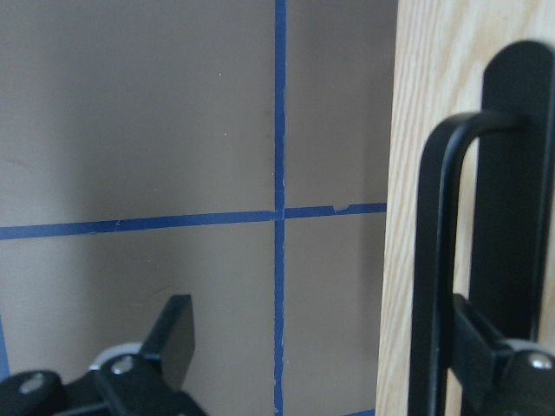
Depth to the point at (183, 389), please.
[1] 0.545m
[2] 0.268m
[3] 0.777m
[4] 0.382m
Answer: [4]
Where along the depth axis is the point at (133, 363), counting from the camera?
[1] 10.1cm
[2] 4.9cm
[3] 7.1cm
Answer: [1]
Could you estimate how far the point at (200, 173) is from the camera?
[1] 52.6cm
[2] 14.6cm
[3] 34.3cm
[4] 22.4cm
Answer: [3]
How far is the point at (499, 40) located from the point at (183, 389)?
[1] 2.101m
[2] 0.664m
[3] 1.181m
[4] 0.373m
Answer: [4]
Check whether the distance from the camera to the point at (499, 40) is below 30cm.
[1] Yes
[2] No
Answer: [1]
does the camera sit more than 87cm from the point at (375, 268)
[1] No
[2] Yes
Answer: [1]
